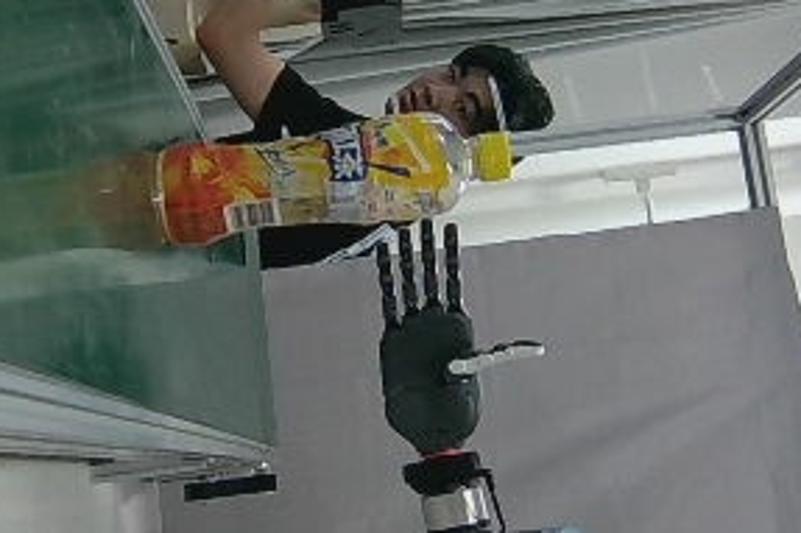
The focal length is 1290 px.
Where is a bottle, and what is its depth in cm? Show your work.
Location: (397, 168)
Edges: (327, 130), (337, 222)
Span in pixels = √((337 - 327)² + (222 - 130)²) = 93 px
Real span ≈ 6.1 cm
Distance from the camera = focal length × real span / span in pixels = 1290 × 6.1 / 93 = 84.6 cm
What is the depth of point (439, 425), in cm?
145.6
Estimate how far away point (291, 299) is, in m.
1.859
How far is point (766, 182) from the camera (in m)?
1.860
